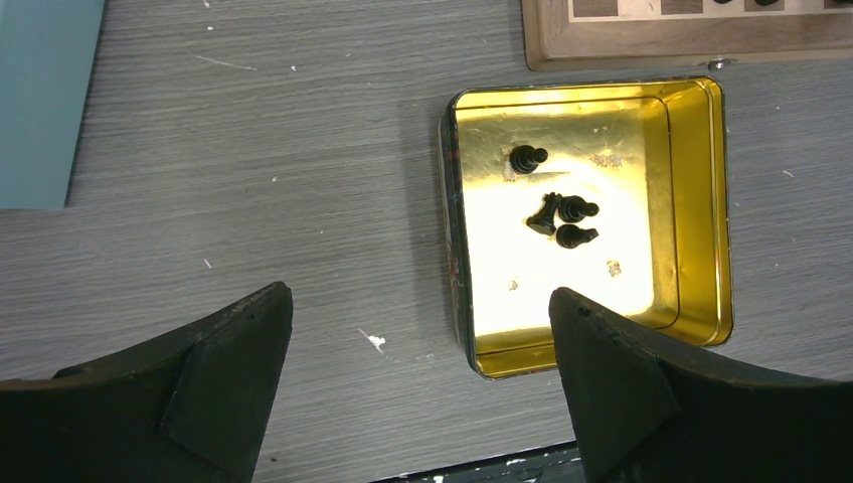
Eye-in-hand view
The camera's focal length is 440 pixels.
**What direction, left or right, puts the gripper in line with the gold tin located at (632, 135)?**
The gold tin located at (632, 135) lies to the gripper's right.

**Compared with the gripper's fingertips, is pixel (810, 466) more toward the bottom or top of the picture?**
Pixel (810, 466) is closer to the bottom edge than the gripper's fingertips.

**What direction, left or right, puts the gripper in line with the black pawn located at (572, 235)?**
The black pawn located at (572, 235) lies to the gripper's right.

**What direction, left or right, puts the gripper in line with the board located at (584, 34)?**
The board located at (584, 34) lies to the gripper's right.

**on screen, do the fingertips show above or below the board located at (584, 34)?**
In the picture, the fingertips are below the board located at (584, 34).

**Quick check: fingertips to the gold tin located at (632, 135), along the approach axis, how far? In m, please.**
The fingertips would come level with the gold tin located at (632, 135) after a forward move of 0.175 meters.

